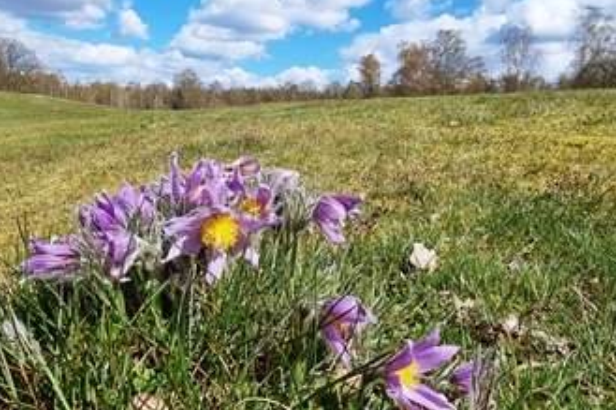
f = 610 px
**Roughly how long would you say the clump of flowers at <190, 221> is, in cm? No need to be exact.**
20

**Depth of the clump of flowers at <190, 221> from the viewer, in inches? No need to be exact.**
13

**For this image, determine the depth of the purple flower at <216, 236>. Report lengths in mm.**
340

